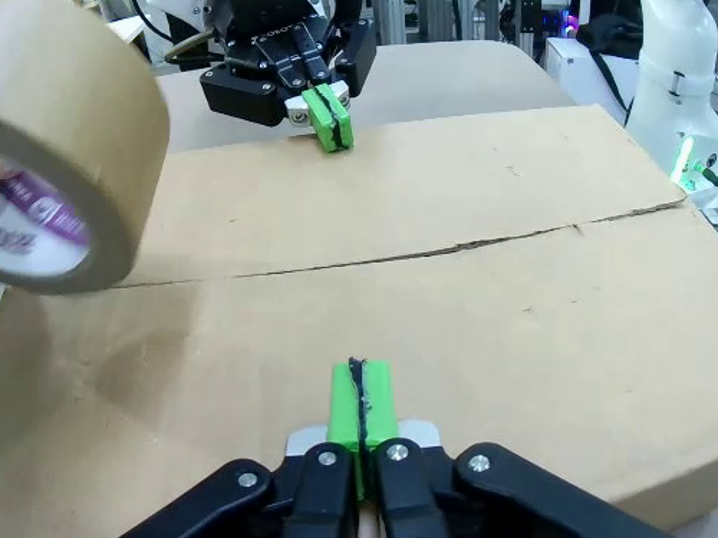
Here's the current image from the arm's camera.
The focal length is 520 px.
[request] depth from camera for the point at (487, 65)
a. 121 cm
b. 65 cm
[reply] b
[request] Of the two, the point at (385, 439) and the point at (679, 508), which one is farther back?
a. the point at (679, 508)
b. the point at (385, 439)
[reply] a
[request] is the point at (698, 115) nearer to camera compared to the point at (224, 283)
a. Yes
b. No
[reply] b
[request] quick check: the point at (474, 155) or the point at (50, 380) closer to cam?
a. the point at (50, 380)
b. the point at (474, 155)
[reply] a
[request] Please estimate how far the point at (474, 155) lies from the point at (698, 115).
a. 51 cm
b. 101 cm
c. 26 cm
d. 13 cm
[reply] a
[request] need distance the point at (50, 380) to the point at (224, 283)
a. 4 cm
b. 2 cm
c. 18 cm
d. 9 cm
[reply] d
